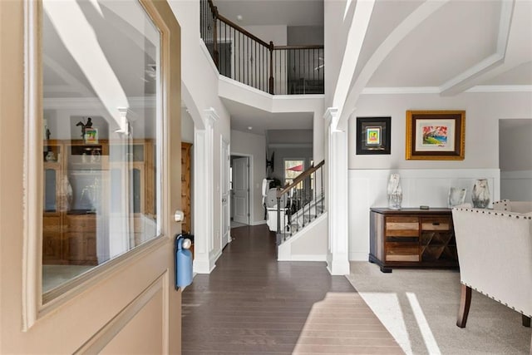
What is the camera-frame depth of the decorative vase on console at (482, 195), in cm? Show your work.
Edge pixels: (481, 178), (481, 208)
Real size across the line of sight ≈ 39.3 cm
Apparent size = 208 - 178 = 30 px
Focal length ≈ 280 px
Depth = focal length * real size / apparent size = 280 * 39.3 / 30 = 366.8 cm
